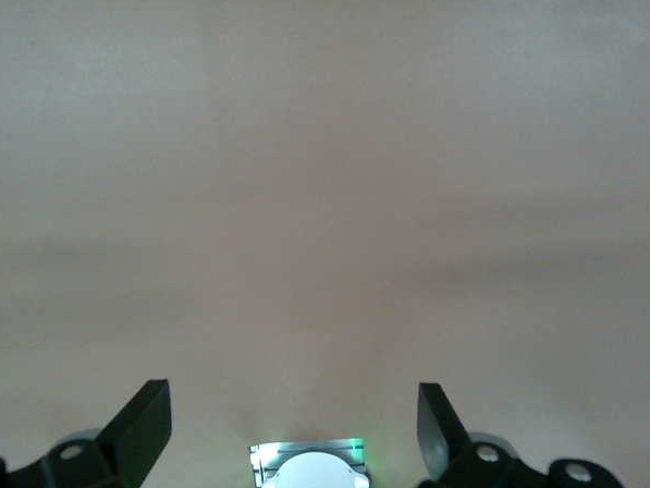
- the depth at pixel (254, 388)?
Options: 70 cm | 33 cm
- 70 cm
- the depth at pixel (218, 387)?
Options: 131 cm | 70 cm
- 70 cm
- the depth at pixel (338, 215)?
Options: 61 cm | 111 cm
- 61 cm
